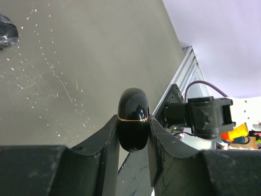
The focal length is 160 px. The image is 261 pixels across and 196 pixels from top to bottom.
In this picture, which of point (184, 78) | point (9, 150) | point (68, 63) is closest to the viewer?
point (9, 150)

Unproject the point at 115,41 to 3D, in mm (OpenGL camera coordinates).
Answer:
(-34, 114, -318)

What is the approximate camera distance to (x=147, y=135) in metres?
0.121

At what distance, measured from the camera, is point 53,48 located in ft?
0.747

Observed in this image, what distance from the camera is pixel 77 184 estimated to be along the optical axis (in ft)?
0.153

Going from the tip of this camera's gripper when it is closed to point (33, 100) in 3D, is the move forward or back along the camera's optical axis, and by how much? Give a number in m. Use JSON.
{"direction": "forward", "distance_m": 0.055}

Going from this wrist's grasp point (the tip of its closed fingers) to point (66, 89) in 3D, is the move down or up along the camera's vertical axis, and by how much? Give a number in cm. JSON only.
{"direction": "up", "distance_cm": 3.2}

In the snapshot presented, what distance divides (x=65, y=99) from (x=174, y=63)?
0.358m

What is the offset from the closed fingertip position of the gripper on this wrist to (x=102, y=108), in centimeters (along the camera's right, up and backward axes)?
(-5.5, 0.2, -13.3)

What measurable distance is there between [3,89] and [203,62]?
0.622 meters

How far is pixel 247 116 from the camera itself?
33.1cm

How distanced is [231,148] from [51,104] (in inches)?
32.72

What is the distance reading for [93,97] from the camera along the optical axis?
0.887ft

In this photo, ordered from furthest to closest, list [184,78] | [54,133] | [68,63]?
[184,78], [68,63], [54,133]

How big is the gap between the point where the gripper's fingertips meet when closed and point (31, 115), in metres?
0.140

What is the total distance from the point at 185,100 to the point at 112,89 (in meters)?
0.274

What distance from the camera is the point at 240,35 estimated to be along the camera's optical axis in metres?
0.494

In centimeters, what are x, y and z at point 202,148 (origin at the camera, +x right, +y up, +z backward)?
(26.2, -19.1, -59.8)

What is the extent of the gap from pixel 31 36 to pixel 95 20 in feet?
0.386

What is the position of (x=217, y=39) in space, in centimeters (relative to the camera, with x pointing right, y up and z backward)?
(28.8, 20.0, -53.2)

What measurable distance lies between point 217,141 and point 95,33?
2.294ft

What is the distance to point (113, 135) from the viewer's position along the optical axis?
0.096 meters

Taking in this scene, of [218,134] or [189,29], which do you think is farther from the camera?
[189,29]

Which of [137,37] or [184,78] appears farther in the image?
[184,78]

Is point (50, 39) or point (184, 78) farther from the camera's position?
point (184, 78)

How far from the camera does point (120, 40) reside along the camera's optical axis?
33.0 cm

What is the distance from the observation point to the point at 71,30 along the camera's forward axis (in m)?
0.250
